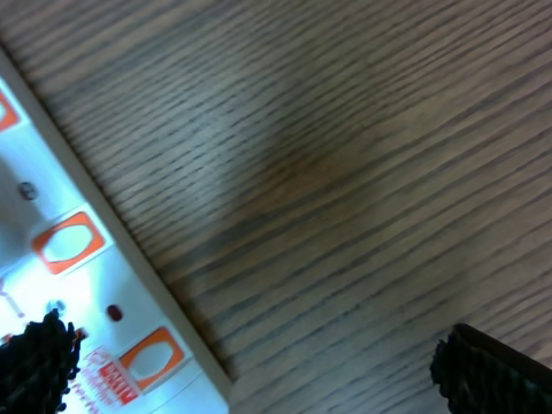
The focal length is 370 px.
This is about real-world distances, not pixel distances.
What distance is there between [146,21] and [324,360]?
171 mm

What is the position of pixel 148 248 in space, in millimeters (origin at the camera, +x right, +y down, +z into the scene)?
(-56, 19, 164)

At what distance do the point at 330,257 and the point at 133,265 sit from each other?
0.278 ft

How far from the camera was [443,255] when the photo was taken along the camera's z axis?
17.4 centimetres

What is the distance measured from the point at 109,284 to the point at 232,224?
55 mm

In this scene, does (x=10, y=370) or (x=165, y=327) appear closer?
(x=10, y=370)

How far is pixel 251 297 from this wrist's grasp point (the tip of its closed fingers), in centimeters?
7.6

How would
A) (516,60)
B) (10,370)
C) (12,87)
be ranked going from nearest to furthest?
(10,370) < (12,87) < (516,60)

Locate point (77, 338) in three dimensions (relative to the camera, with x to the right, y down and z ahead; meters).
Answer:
(-0.076, 0.051, 0.140)

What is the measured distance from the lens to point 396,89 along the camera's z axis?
0.541 ft

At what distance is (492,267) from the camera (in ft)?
0.58

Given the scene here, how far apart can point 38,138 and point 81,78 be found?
3.5 centimetres

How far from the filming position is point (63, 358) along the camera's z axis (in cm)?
8.6

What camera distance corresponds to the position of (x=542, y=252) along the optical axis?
178 millimetres

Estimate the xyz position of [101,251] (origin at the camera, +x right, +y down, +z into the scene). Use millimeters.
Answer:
(-67, 17, 141)

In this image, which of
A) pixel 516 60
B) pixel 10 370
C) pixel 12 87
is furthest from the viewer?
pixel 516 60

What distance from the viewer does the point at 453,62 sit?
6.51 inches

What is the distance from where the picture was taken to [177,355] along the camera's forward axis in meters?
0.15

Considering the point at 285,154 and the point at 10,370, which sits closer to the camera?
the point at 10,370

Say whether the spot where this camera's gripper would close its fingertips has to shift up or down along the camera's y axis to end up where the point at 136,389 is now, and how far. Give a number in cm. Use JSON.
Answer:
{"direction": "down", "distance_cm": 3.7}

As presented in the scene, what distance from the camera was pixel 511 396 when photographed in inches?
2.92

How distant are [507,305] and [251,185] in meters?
0.13

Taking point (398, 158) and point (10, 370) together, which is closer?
point (10, 370)

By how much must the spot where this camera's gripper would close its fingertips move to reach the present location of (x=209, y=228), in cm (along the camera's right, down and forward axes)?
(-2.7, -2.5, 7.0)

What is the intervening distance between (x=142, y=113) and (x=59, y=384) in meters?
0.11

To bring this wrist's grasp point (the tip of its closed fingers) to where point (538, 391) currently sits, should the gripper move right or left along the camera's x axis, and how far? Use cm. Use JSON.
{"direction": "right", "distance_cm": 4.9}

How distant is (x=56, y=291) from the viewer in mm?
137
